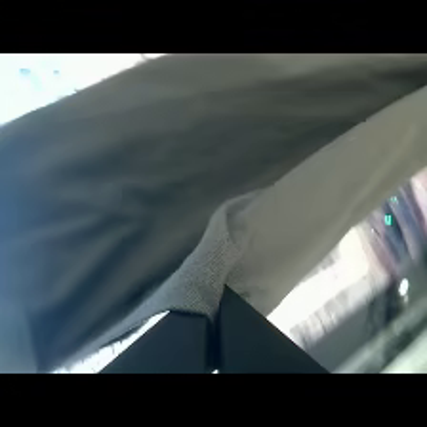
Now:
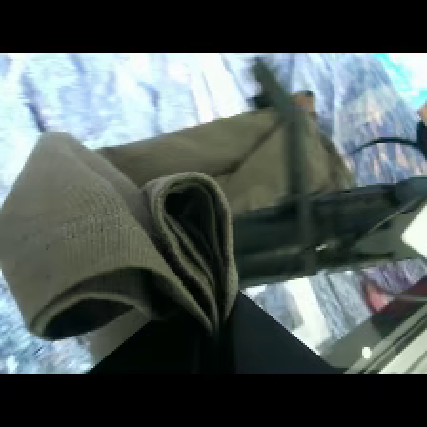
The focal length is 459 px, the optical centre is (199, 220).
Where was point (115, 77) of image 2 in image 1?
out of view
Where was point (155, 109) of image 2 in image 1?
out of view
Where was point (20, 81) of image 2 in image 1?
out of view
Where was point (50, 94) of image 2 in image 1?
out of view
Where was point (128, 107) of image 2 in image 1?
out of view
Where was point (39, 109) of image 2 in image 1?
out of view
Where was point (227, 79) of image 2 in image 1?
out of view
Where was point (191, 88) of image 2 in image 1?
out of view
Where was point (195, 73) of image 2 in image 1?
out of view
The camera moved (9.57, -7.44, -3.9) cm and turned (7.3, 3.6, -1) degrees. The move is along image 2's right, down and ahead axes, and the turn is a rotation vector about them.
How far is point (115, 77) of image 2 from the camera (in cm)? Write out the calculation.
Same point in image 1: out of view, so can't triangulate
Depth by eye ≈ 48.5 cm
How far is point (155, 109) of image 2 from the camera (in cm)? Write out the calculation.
Same point in image 1: out of view, so can't triangulate
Depth by eye ≈ 50.1 cm
